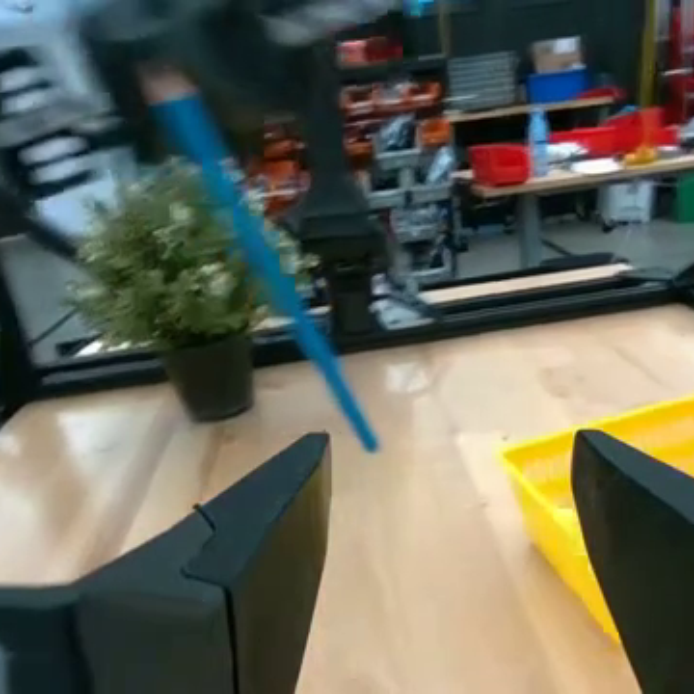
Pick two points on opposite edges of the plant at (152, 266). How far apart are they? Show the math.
Actual size ≈ 13.5 cm
Endpoints: (117, 191), (190, 344)
Size in the image = √((190 − 117)² + (344 − 191)²) = 170 px
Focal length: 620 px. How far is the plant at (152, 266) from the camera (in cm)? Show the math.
Depth = focal length × actual size ÷ size in the image = 620 × 13.5 ÷ 170 = 49.2 cm
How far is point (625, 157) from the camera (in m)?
2.406
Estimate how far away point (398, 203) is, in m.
2.262
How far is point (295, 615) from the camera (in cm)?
8.1
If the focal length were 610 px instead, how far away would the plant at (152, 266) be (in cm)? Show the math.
Depth = focal length × actual size ÷ size in the image = 610 × 13.5 ÷ 170 = 48.4 cm
